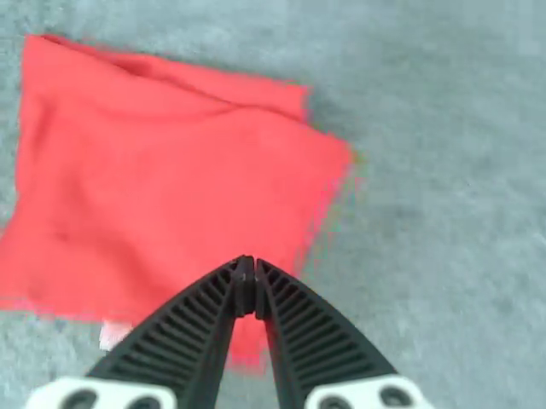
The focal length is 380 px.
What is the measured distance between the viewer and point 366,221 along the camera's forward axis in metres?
0.244

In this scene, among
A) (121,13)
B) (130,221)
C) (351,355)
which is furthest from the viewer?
(130,221)

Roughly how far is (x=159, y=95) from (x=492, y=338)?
0.270 m

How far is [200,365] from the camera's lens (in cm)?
8.4

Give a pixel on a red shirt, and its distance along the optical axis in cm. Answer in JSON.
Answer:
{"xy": [162, 179], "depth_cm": 22.9}

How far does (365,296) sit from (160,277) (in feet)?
0.436

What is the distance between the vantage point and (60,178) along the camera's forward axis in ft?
0.738

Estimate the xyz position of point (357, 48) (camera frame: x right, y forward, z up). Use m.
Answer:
(0.043, 0.219, 0.089)

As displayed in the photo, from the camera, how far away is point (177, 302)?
0.103 m

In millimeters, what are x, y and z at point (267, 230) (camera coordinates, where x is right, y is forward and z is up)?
(-9, 240, -16)

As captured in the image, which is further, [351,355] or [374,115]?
[374,115]

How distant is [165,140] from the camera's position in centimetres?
22.4

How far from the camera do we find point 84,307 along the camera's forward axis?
0.243m

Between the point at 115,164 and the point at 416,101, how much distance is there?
18.1 centimetres

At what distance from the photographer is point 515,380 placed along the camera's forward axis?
0.277 metres

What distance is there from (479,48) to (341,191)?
0.374ft

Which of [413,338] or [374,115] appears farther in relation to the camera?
[413,338]

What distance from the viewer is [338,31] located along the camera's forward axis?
0.710 ft
